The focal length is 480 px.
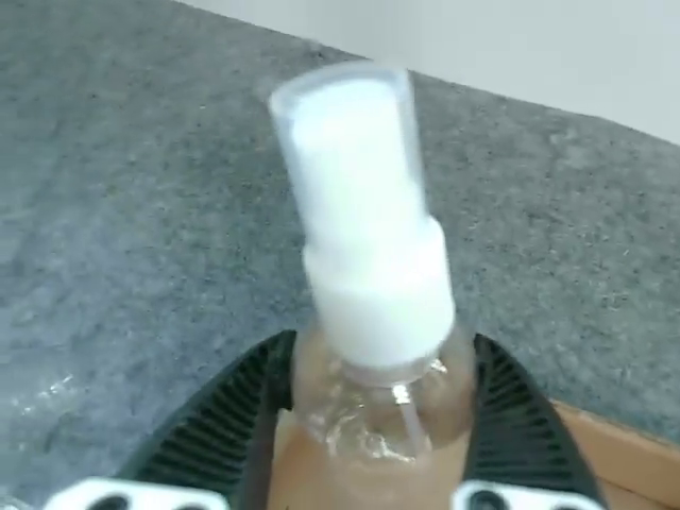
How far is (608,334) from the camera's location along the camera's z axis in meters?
0.19

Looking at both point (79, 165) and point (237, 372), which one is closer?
point (237, 372)

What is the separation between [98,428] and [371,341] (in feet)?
0.46

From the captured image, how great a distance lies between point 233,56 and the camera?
0.894 ft

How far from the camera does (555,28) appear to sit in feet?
0.71

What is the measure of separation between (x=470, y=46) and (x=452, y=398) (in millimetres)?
198

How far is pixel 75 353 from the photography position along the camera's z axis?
0.635 ft

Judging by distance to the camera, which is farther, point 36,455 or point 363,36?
point 363,36

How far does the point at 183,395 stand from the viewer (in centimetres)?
18.5

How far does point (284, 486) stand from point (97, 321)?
103 millimetres

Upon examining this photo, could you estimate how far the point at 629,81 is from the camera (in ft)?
0.72

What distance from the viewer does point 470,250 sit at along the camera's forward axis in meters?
0.21

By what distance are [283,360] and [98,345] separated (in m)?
0.12

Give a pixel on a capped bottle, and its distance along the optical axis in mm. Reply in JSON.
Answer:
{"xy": [372, 408], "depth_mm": 102}

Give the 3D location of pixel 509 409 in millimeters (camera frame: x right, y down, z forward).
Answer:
(31, 30, 94)

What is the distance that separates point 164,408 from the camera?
183 mm

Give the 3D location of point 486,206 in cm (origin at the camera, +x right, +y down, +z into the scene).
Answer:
(6.2, -2.3, 22.2)

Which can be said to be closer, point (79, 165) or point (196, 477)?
point (196, 477)
